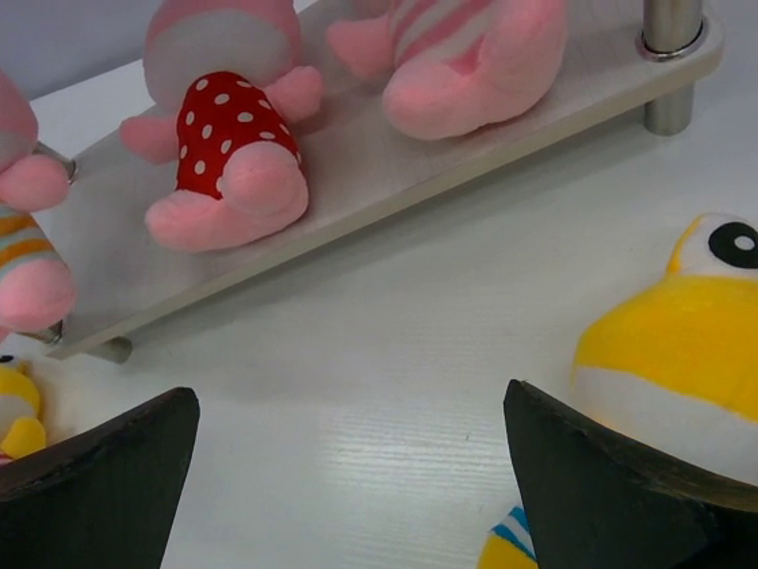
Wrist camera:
Does the end effector need a leftward or rightward shift to align with the shelf leg near (673, 23)?
a) right
b) left
-> a)
The shelf leg near (673, 23) — how far ahead of the fingertips along the approach axis?
a) 19.1 cm
b) 6.7 cm
c) 9.5 cm
d) 13.5 cm
-> a)
On which side, left or right, of the fingers is the toy near (228, 87)?
a) right
b) left
-> b)
Where is the red polka-dot belly left-right relative to the gripper fingers, and how far?
a) 7.3 cm left
b) 7.3 cm right
-> a)
